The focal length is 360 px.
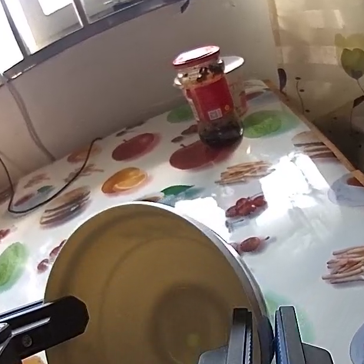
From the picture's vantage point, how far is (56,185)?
642mm

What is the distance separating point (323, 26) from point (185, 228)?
49.1 cm

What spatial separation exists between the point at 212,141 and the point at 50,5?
1.671 ft

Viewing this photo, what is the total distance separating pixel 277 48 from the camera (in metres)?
0.60

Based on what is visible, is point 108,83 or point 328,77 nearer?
point 328,77

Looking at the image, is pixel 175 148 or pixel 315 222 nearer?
pixel 315 222

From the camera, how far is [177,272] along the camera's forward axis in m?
0.15

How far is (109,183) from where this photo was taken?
1.821ft

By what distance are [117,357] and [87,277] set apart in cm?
4.1

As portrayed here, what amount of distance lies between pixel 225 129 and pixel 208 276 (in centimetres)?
37.8

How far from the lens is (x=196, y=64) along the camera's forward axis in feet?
1.49

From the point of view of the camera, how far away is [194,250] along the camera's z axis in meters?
0.15

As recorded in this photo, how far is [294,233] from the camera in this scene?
12.68 inches

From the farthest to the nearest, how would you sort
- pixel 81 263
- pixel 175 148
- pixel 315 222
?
pixel 175 148 → pixel 315 222 → pixel 81 263

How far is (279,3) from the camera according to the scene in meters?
0.55

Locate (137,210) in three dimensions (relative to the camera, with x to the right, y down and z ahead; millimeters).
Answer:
(-19, 12, 152)

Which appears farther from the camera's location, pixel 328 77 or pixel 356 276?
pixel 328 77

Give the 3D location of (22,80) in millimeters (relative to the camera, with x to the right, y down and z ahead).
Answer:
(-341, -217, 692)

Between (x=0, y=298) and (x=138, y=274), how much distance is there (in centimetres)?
36.5

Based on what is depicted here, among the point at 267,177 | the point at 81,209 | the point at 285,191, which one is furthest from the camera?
the point at 81,209

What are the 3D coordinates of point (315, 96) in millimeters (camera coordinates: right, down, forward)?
(223, -152, 579)

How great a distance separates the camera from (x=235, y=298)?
5.44 inches

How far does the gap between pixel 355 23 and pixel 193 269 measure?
475 mm
